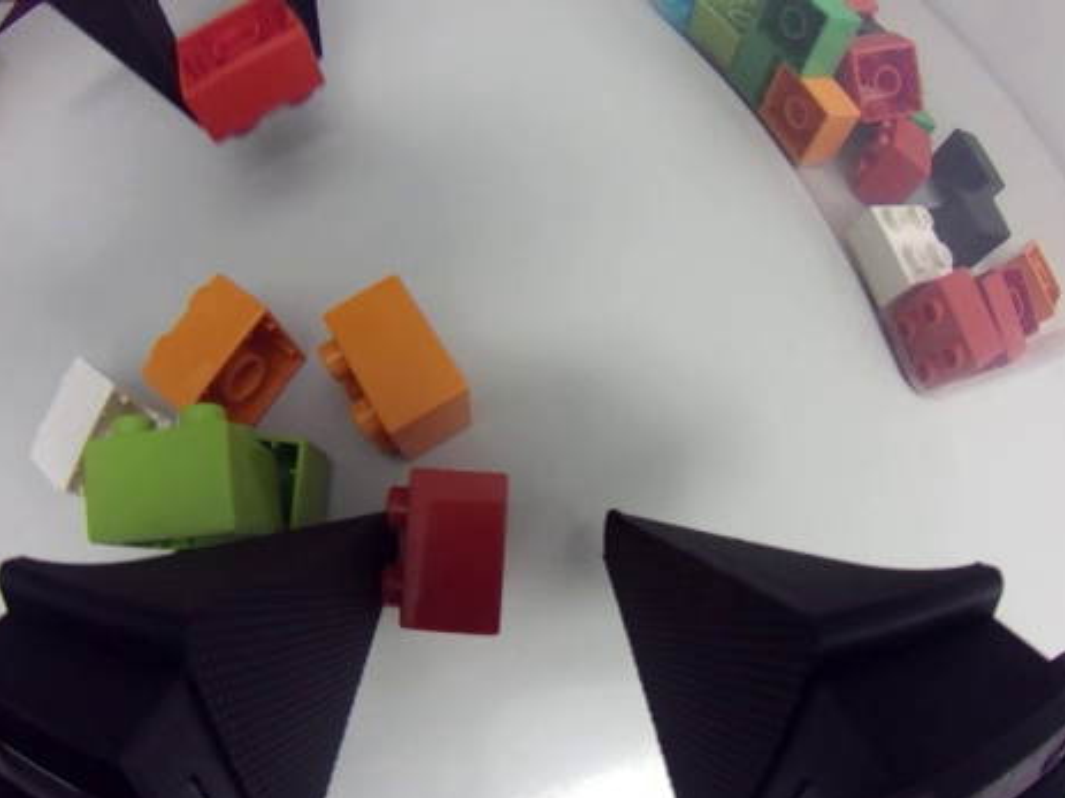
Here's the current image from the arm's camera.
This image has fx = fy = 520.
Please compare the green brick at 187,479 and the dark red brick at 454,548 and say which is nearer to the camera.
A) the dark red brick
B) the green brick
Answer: B) the green brick
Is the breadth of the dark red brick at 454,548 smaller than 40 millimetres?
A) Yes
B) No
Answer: A) Yes
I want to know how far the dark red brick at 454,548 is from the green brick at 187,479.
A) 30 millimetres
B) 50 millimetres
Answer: B) 50 millimetres
